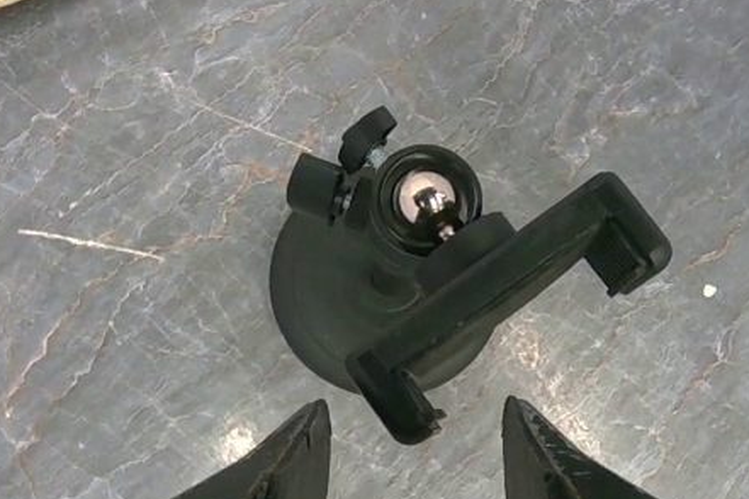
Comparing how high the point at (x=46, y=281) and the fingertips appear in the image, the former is higher.
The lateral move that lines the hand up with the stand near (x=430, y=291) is 0.3 cm to the right.
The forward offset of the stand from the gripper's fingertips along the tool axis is 2.3 cm.
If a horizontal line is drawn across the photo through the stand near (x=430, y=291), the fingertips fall below it.
